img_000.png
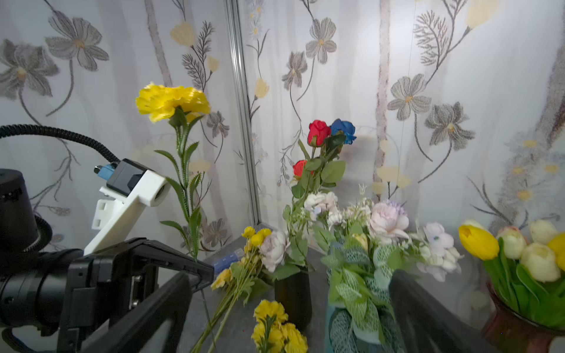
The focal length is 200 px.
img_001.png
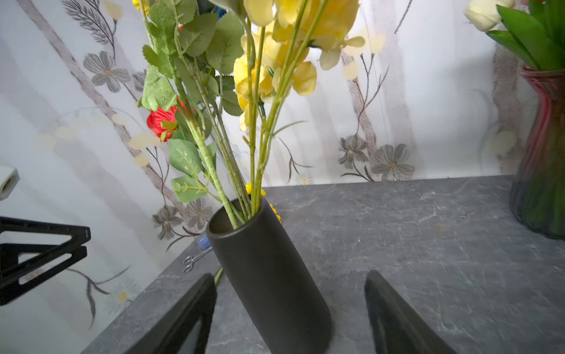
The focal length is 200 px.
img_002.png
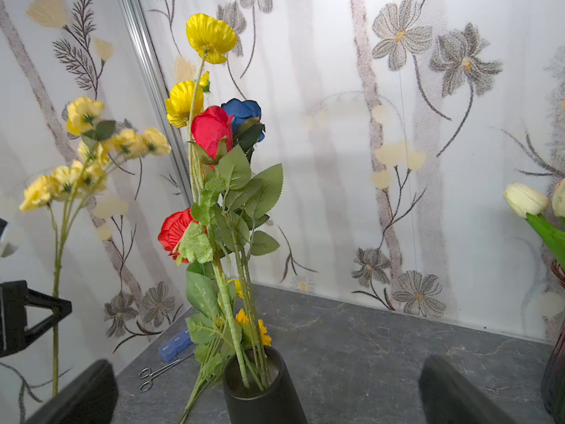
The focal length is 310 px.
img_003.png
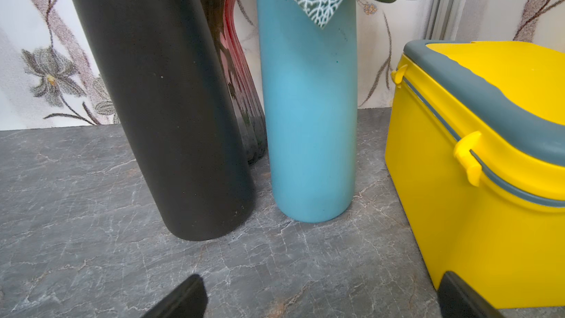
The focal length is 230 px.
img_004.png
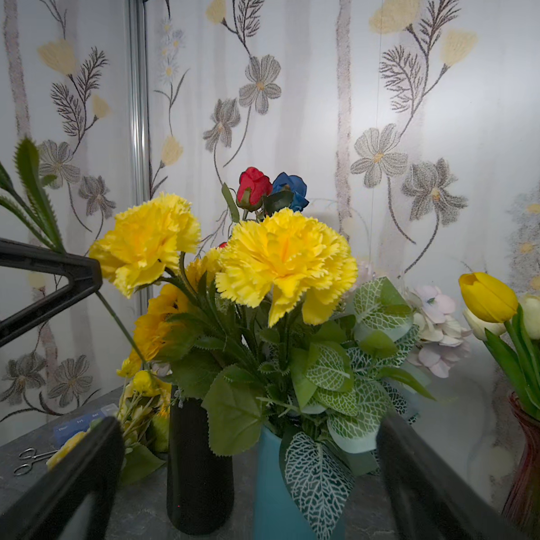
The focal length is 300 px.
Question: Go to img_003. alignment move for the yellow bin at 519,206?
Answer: 10.8 centimetres to the right and 0.9 centimetres up

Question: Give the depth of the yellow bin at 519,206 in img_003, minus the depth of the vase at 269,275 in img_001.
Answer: -8.4 centimetres

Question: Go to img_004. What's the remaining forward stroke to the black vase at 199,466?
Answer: 17.9 centimetres

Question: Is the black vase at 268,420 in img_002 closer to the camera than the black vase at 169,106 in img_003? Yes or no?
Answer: no

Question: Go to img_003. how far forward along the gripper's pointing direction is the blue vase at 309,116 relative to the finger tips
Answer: 12.3 centimetres

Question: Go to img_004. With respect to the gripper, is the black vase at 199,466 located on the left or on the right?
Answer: left

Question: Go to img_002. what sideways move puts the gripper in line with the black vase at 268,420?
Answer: 0.5 centimetres to the right

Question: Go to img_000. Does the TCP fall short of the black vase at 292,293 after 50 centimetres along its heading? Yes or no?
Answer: no

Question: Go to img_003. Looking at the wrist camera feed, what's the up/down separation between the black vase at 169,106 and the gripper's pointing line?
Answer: 4.1 centimetres up

